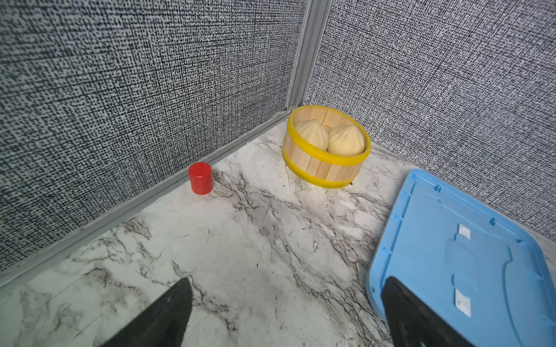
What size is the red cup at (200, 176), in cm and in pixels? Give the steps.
Real size ≈ 4.5 cm
Edges: (198, 162), (203, 195)
Size in pixels = √((203 − 198)² + (195 − 162)²) = 33 px
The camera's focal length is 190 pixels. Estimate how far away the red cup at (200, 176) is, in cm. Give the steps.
Distance = focal length × real size ÷ size in pixels = 190 × 4.5 ÷ 33 = 25.9 cm
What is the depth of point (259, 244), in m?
0.258
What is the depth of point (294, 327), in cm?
20.7
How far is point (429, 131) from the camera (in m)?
0.469
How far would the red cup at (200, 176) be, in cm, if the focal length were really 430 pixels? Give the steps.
Distance = focal length × real size ÷ size in pixels = 430 × 4.5 ÷ 33 = 58.6 cm
